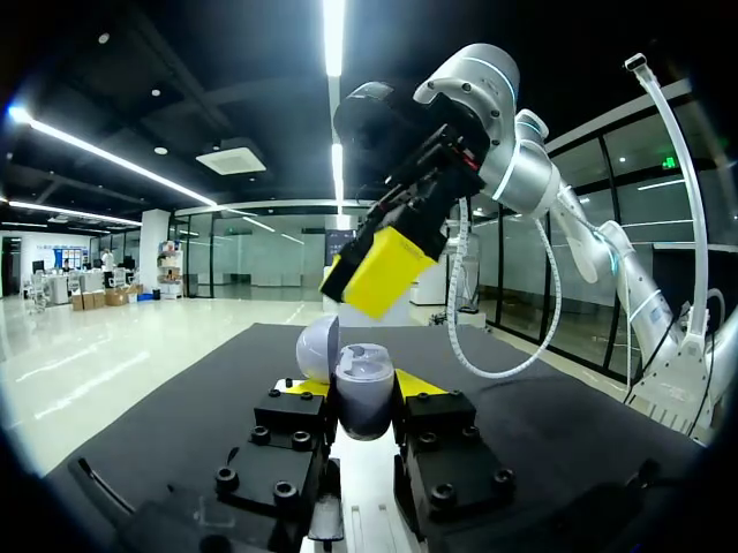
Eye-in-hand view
The depth gap between the surface at [285, 161] and the farther surface at [168, 217] is 0.86 m.
The estimated depth of the earbud case near [364, 393] from the camera is 0.09 m.
In the comparison between the surface at [219, 144] and the surface at [324, 206], the closer to the camera is the surface at [219, 144].
Measured in 3D, the distance from the earbud case near [364, 393] to the surface at [285, 161] is 4.38 m.
The distance from the camera to the surface at [261, 271] is 4.79 m.
As far as I can tell, the surface at [314, 243] is 4.89 m from the camera.
